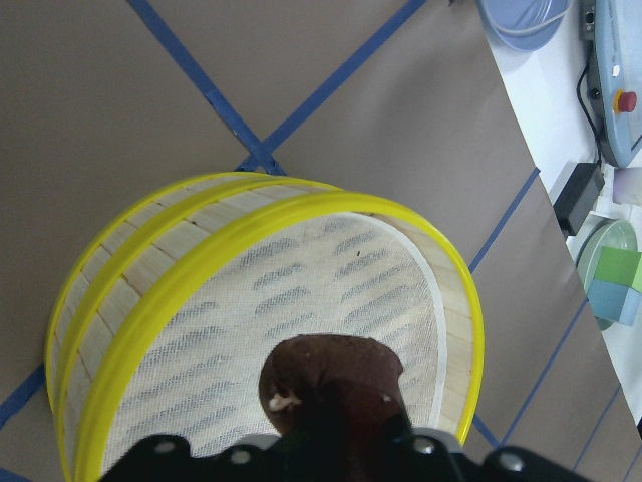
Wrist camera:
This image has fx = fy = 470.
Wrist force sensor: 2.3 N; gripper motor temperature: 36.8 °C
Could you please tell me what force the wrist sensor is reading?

The wrist force sensor is reading 2.3 N.

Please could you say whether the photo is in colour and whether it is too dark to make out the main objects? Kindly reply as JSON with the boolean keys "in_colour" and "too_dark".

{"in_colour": true, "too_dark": false}

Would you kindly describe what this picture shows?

A gripper holds a dark brown, bun-like object over a round, yellow-rimmed basket with a pale woven lining, on a brown surface marked with blue lines, with dishes and coloured blocks to the right.

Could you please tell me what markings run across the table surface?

Blue tape-like lines

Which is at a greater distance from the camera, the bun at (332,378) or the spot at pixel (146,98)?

spot at pixel (146,98)

